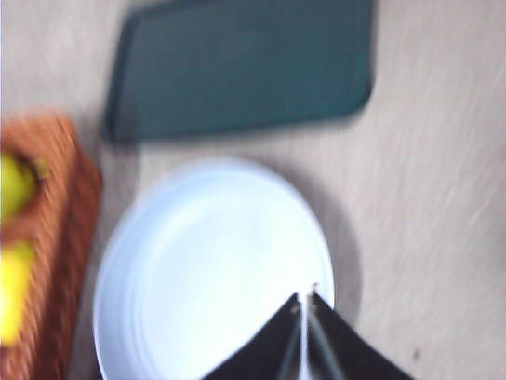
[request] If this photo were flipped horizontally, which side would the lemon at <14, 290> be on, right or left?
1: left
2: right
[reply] 2
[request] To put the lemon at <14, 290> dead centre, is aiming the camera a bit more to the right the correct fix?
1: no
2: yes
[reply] 1
